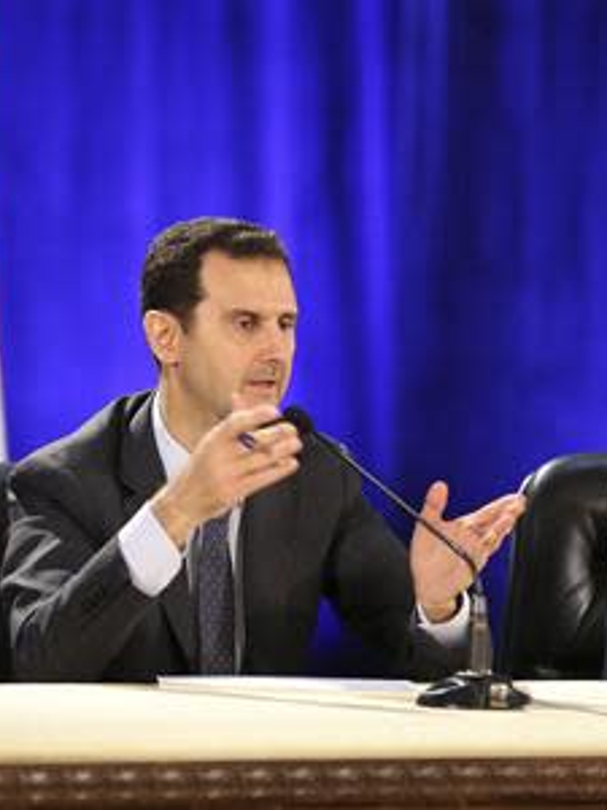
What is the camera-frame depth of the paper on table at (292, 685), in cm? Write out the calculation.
Edges: (157, 680), (421, 688)
Physical span across the line of sight ≈ 33.5 cm
Span in pixels = √((421 - 157)² + (688 - 680)²) = 264 px
Focal length ≈ 4760 px
Distance = focal length × physical span / span in pixels = 4760 × 33.5 / 264 = 604.0 cm
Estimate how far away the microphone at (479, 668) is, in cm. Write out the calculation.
Edges: (297, 406), (439, 707)
Physical span across the line of sight ≈ 39.4 cm
Span in pixels = √((439 - 297)² + (707 - 406)²) = 333 px
Distance = focal length × physical span / span in pixels = 4760 × 39.4 / 333 = 563.2 cm
